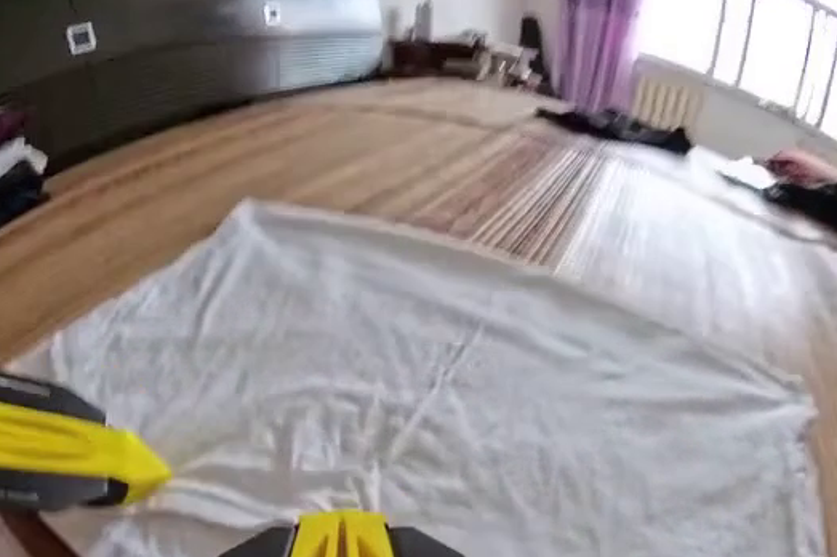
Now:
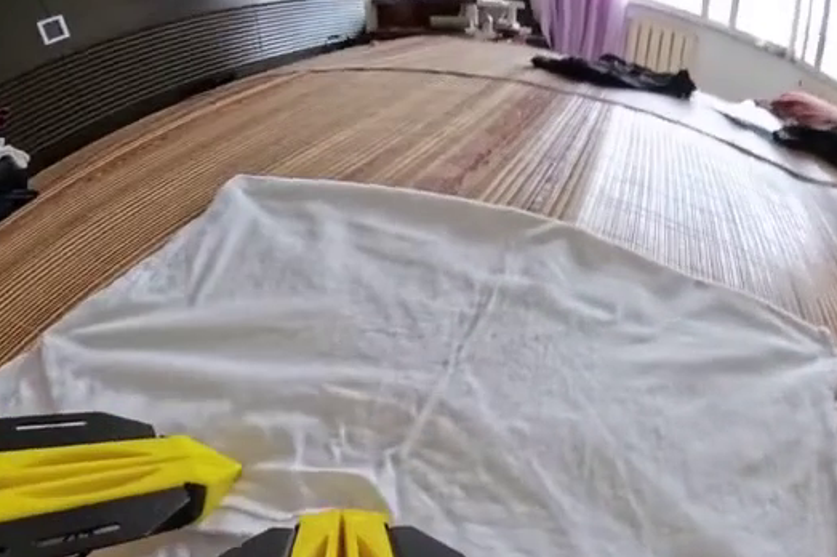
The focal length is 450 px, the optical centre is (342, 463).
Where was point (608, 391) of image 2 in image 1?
[576, 421]
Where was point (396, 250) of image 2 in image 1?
[390, 283]
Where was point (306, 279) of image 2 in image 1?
[307, 304]
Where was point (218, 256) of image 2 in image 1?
[224, 277]
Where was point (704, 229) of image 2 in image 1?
[682, 281]
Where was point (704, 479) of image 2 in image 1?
[661, 503]
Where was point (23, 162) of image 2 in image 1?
[40, 165]
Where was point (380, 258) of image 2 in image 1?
[375, 289]
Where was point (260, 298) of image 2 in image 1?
[262, 317]
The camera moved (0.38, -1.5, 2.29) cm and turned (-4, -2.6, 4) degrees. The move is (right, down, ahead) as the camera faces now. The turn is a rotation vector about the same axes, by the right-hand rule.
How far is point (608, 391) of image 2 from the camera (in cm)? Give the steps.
Same point in image 1: (576, 421)
Lens distortion: too large to triangulate
Depth ≈ 24.9 cm
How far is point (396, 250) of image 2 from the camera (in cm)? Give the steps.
Same point in image 1: (390, 283)
Lens distortion: too large to triangulate
Depth ≈ 34.6 cm
